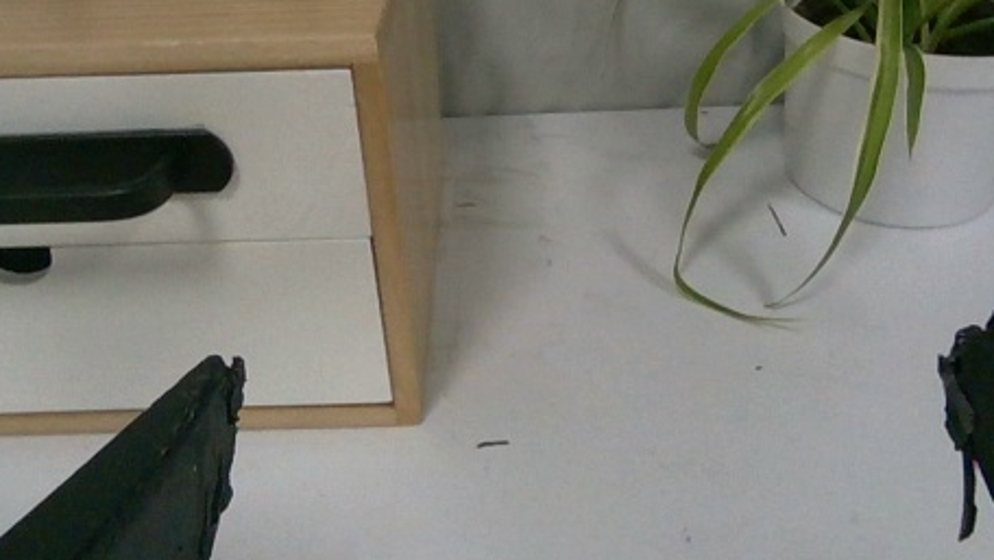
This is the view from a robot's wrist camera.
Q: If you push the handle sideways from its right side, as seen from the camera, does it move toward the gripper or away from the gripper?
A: away from the gripper
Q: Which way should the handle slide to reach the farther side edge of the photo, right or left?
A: right
